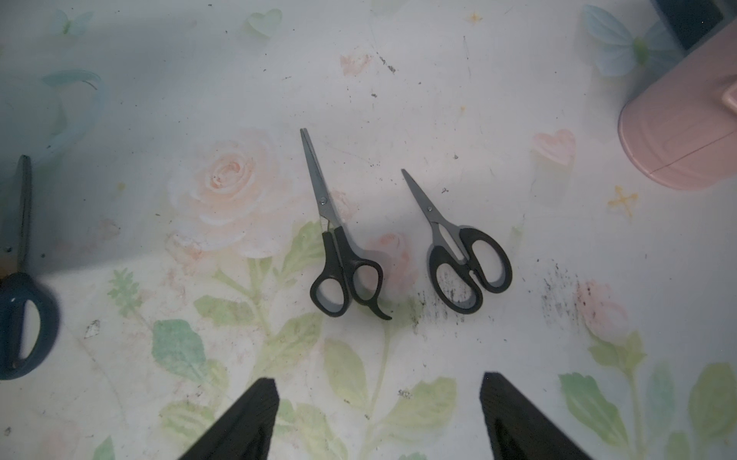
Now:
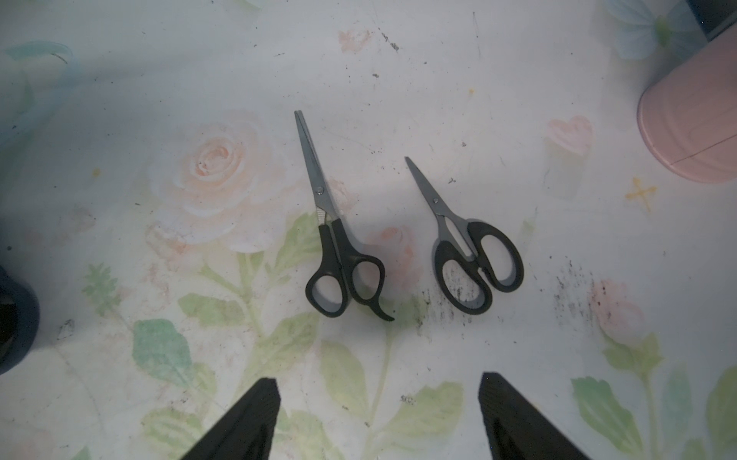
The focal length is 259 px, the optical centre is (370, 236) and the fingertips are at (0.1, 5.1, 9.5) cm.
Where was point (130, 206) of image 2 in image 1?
[151, 217]
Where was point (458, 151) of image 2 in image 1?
[450, 163]
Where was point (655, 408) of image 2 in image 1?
[639, 403]
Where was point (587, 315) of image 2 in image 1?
[573, 314]
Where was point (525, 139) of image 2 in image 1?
[513, 151]
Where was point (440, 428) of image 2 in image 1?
[435, 421]
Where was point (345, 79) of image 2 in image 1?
[346, 99]
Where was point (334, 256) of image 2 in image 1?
[336, 261]
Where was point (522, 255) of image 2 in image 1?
[510, 259]
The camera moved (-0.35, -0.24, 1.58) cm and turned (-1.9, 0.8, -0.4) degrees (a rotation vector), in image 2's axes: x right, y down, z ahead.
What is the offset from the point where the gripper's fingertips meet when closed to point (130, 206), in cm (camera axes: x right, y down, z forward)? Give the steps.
In image 1: (151, 217)
Lens distortion: small
With the camera's turn undone = (151, 217) rotated by (1.9, -0.8, 0.4) degrees = (144, 206)
Parallax in x = 144 - 130 = 14 px
Pixels from centre = 144 - 370 = -226 px
Depth = (focal length * move right - pixels from centre * move ahead) / parallax = (259 * (-0.35) - (-226) * 1.58) / 14 = (-90.65 - (-357.08)) / 14 = 266.43 / 14 = 19.0 cm
Right of the camera ≈ -17.7 cm
Down from the camera ≈ -2.0 cm
From the fingertips = (right, down, depth) - fingertips = (-17.7, -2.0, 19.0) - (0.1, 5.1, 9.5) = (-17.8, -7.1, 9.5) cm
Is that point where the fingertips would close? no
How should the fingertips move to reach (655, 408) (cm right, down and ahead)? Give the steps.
In image 1: (639, 403)
Lens distortion: small
With the camera's turn undone = (639, 403) rotated by (1.9, -0.8, 0.4) degrees = (625, 391)
Parallax in x = 625 - 655 = -30 px
Pixels from centre = 625 - 370 = 255 px
Depth = (focal length * move right - pixels from centre * move ahead) / parallax = (259 * (-0.35) - 255 * 1.58) / (-30) = (-90.65 - 402.9) / (-30) = -493.55 / (-30) = 16.5 cm
Right of the camera ≈ 18.3 cm
Down from the camera ≈ 10.3 cm
From the fingertips = (right, down, depth) - fingertips = (18.3, 10.3, 16.5) - (0.1, 5.1, 9.5) = (18.2, 5.2, 7.0) cm
Is that point where the fingertips would close? no
